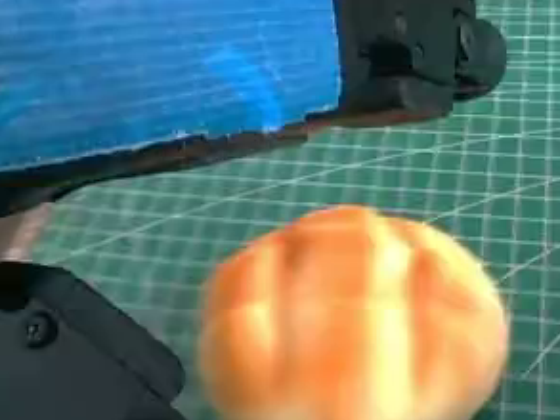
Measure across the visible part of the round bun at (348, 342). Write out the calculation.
True size: about 7.5 cm
Edge pixels: (212, 406), (489, 278)
Size in pixels = sqrt((489 - 212)^2 + (406 - 278)^2) = 305 px
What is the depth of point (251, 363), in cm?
17.0
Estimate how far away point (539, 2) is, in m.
0.315
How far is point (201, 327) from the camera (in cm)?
18.3
